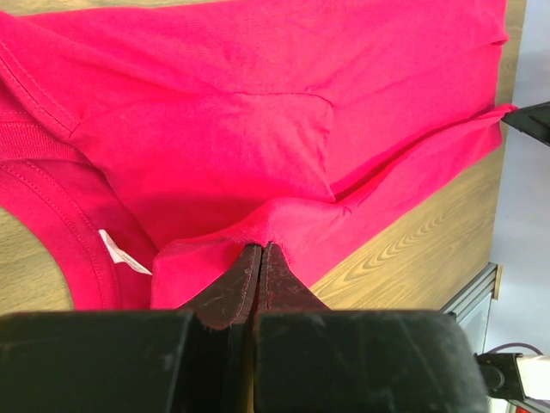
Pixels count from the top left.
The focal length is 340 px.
Of pixel (191, 169) and pixel (121, 66), which has the smaller depth?
Answer: Pixel (121, 66).
Give me the depth of pixel (330, 360).
Answer: 31 millimeters.
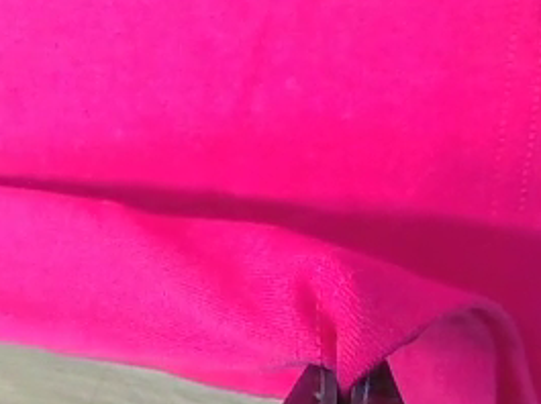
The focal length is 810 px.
Give me the depth of pixel (229, 219).
Answer: 226 millimeters.
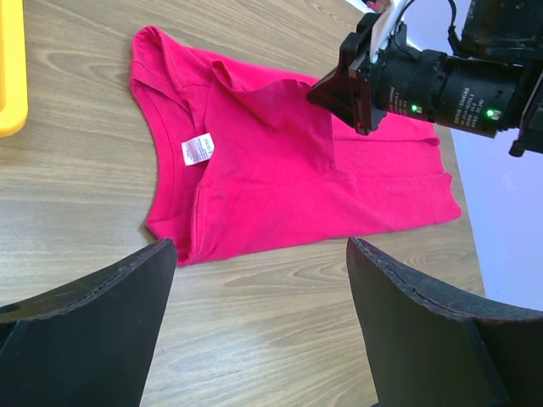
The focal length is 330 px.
Give me the depth of pixel (94, 247).
Answer: 281 millimeters.
